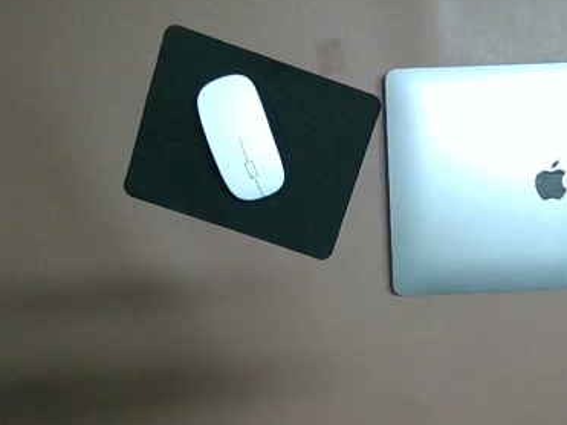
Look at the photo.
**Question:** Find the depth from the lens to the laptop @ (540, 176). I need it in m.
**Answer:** 0.556 m, roughly.

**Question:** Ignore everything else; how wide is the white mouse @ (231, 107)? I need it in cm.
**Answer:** 5.6 cm

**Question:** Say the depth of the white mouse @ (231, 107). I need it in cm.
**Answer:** The white mouse @ (231, 107) sits about 52.6 cm away.

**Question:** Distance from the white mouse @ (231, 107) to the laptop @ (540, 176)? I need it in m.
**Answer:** Around 0.290 m, point to point.

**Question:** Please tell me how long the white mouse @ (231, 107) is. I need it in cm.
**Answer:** Around 11.0 cm long.

